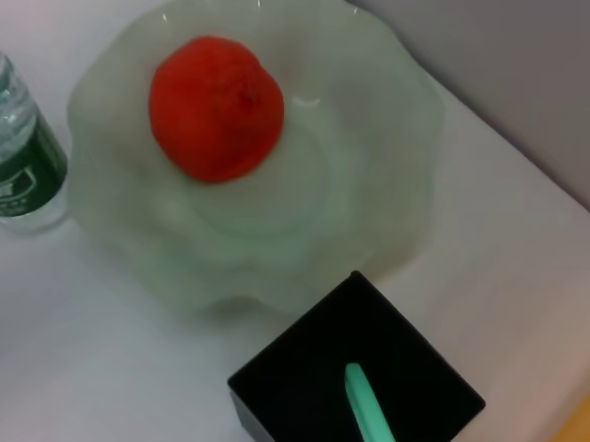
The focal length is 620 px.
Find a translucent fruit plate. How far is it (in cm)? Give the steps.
Pixel: (336, 201)
Edges: (75, 145), (434, 152)
Apparent span = √((434 − 75)² + (152 − 145)²) = 359 px
Real span ≈ 21.2 cm
Distance from the camera = focal length × real span / apparent span = 620 × 21.2 / 359 = 36.6 cm
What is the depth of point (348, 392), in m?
0.24
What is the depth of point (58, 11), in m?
0.47
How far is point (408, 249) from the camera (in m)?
0.38
